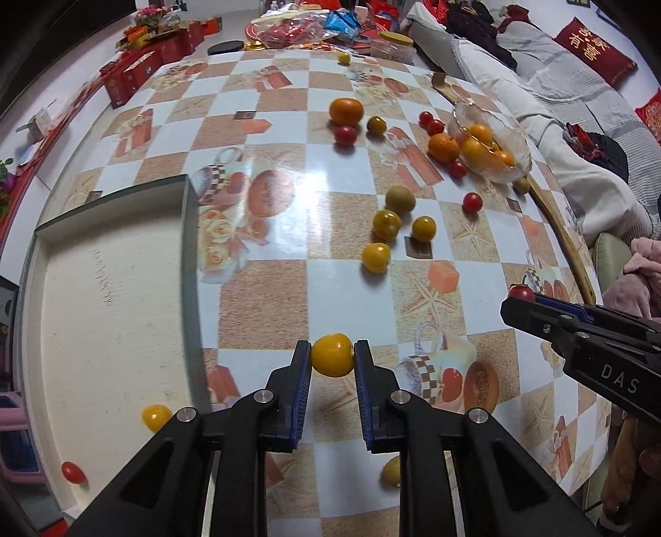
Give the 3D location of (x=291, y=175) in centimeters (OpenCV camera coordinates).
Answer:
(-3.8, -9.7, 21.7)

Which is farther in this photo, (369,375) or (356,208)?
(356,208)

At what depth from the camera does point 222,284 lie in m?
0.18

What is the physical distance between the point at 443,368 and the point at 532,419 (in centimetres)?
13.3

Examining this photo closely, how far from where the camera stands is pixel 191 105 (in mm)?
245

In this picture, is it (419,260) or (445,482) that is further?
(419,260)

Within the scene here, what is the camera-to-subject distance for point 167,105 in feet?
0.80

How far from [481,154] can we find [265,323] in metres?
0.27

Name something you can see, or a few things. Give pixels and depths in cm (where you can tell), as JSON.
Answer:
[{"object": "shallow box", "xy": [103, 314]}, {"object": "yellowish fruit", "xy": [391, 471], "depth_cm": 13.1}, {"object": "yellow cherry tomato", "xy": [333, 355], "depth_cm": 11.3}, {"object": "checkered tablecloth", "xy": [265, 306], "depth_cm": 17.5}]

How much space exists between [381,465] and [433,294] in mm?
139

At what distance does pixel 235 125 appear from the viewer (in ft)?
0.77

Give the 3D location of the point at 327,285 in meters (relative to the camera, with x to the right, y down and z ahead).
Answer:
(-0.004, 0.002, 0.186)

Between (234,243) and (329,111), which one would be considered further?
(329,111)

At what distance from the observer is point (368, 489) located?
0.453 ft

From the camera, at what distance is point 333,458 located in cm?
14.5

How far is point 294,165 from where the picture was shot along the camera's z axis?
0.728ft

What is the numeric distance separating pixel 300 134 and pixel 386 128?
10.4cm

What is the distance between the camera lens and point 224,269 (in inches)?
7.08
